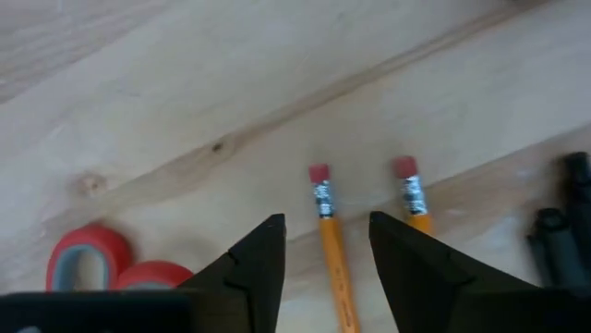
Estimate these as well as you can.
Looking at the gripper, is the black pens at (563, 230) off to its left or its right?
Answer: Right.
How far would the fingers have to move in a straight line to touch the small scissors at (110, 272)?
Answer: 8.9 cm.
